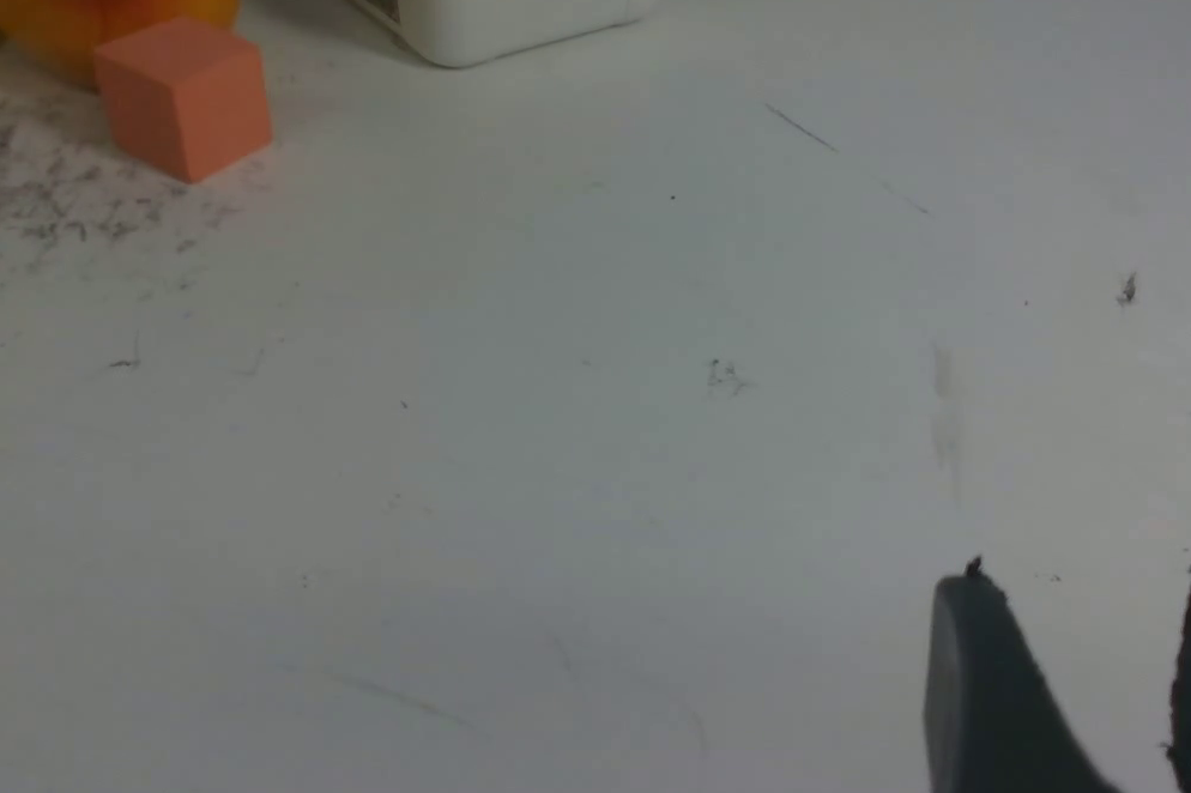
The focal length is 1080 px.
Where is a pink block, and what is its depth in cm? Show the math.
Pixel: (182, 102)
Endpoints: (109, 125), (263, 74)
Span in pixels = sqrt((263 - 109)^2 + (125 - 74)^2) = 162 px
Actual span: about 5.0 cm
Distance = focal length * actual span / span in pixels = 1080 * 5.0 / 162 = 33.3 cm
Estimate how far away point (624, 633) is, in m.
0.25
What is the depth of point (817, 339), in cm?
32.8
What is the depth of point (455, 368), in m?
0.30
